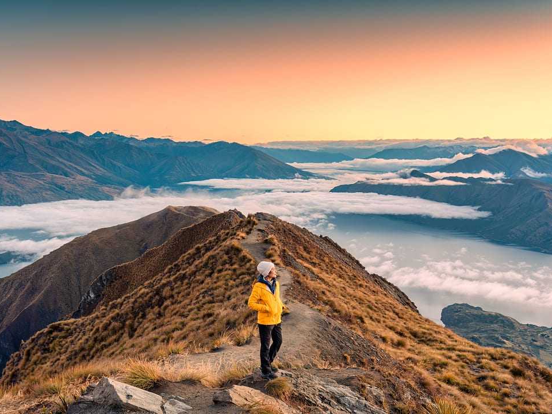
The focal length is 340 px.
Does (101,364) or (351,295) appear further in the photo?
(351,295)

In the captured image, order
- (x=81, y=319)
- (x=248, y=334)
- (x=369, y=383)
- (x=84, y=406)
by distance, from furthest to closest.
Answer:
(x=81, y=319) > (x=248, y=334) > (x=369, y=383) > (x=84, y=406)

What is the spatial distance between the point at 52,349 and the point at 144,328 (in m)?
14.1

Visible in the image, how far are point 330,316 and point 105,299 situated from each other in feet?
141

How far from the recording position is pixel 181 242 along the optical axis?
53473 mm

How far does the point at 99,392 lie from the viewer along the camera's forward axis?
681 cm

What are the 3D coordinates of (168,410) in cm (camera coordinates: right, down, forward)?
(-212, 406, 675)

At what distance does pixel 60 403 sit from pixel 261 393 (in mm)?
4282

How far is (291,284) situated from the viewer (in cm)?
2197

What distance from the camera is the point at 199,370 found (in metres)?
9.21

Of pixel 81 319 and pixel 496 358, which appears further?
pixel 81 319

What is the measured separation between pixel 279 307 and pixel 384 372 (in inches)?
200

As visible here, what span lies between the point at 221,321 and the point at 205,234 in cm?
3588

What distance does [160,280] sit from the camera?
3377 centimetres

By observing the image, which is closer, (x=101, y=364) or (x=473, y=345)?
(x=101, y=364)

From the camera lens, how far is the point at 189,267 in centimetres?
3108

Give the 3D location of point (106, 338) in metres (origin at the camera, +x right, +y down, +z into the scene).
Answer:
(-12.99, 10.22, 26.25)

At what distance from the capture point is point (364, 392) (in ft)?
30.7

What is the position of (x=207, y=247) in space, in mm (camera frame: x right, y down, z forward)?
(-7372, 4513, 36919)

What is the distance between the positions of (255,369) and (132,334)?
1835cm

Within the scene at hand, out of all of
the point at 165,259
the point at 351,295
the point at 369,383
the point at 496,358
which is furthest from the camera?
the point at 165,259

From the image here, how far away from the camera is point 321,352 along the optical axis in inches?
516

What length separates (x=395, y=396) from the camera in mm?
10095
